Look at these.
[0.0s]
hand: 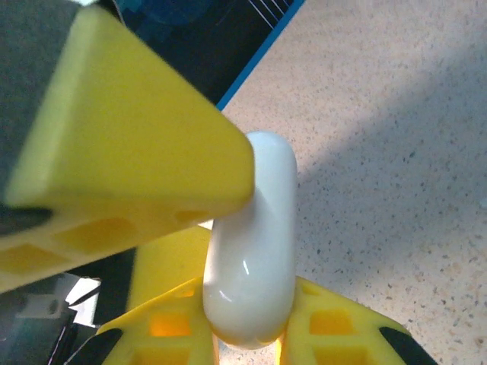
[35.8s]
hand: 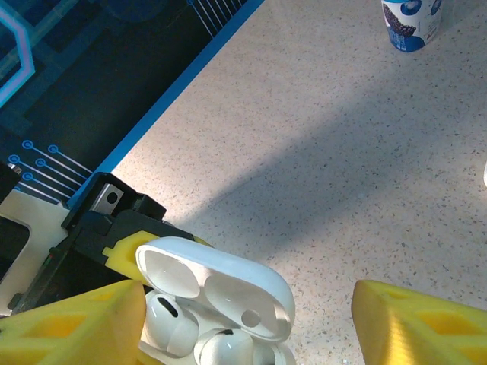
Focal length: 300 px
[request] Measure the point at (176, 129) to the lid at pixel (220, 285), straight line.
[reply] approx. 533 millimetres
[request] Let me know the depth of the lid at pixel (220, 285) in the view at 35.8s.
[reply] approx. 89 millimetres
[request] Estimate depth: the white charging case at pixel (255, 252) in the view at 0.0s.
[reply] approx. 65 millimetres
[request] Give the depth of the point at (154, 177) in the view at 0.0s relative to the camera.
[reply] approx. 47 millimetres
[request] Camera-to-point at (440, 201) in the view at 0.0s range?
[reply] approx. 197 millimetres
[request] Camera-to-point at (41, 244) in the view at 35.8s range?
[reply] approx. 137 millimetres
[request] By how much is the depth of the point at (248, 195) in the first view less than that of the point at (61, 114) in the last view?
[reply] 527 millimetres
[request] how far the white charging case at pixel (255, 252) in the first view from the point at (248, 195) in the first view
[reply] approx. 13 millimetres
